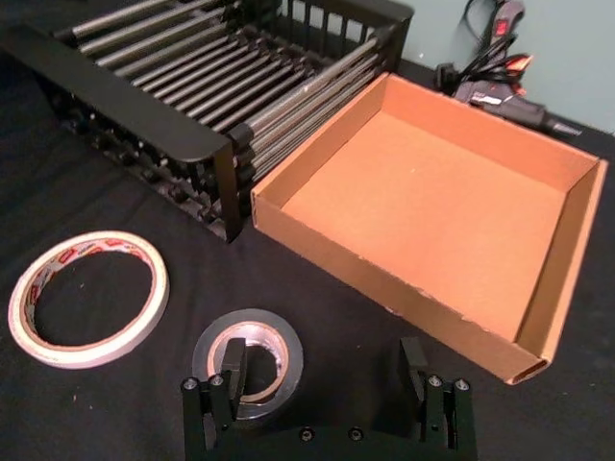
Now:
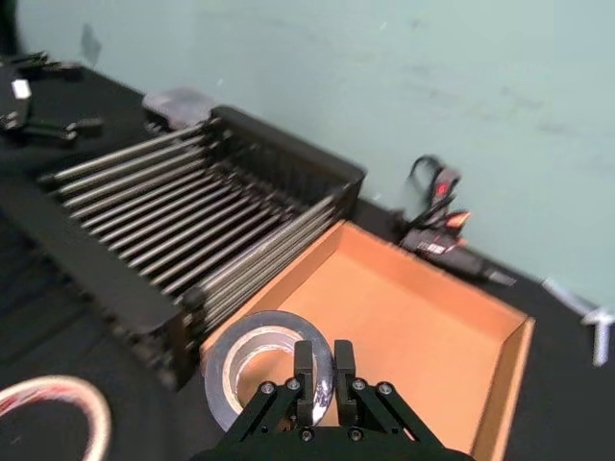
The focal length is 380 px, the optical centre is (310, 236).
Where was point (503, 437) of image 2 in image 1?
[576, 266]
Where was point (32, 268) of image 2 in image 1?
[67, 140]
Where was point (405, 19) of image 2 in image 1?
out of view
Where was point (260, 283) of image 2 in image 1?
[304, 136]
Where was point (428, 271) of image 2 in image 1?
[487, 116]
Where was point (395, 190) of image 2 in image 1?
[443, 43]
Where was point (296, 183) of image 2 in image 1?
[332, 37]
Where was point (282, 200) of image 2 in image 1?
[317, 60]
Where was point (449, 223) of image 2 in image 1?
[509, 67]
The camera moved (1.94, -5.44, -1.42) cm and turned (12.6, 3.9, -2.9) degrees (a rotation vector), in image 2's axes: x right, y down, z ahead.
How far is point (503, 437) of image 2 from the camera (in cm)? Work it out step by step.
Same point in image 1: (576, 266)
Lens distortion: small
With the camera's turn undone = (576, 266) rotated by (-12.6, -3.9, 2.9) degrees = (546, 363)
Parallax in y = 363 - 437 = -74 px
Pixels from centre = 363 - 236 = 127 px
Depth = (focal length × move down - pixels from centre × move ahead) / parallax = (380 × (-5.44) - 127 × (-1.42)) / (-74) = (-2067.2 - (-180.34)) / (-74) = -1886.86 / (-74) = 25.5 cm
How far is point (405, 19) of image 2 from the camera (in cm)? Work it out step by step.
Same point in image 1: out of view, so can't triangulate
Depth ≈ 38.5 cm
